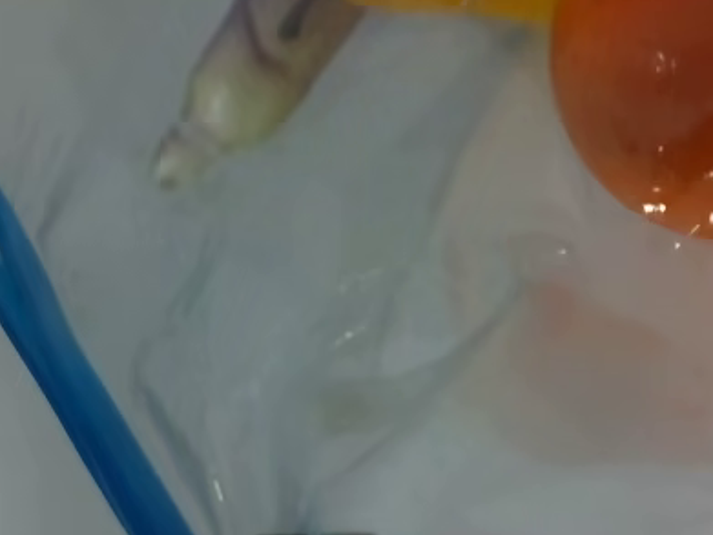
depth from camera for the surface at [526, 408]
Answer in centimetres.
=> The surface at [526, 408] sits about 29 centimetres away.
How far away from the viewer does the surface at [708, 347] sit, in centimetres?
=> The camera is 27 centimetres from the surface at [708, 347].
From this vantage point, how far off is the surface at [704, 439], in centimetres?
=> Somewhere near 27 centimetres.
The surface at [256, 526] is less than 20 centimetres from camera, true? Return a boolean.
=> false
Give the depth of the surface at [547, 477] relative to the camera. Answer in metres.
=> Depth: 0.29 metres.
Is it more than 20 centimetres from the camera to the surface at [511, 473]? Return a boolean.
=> true
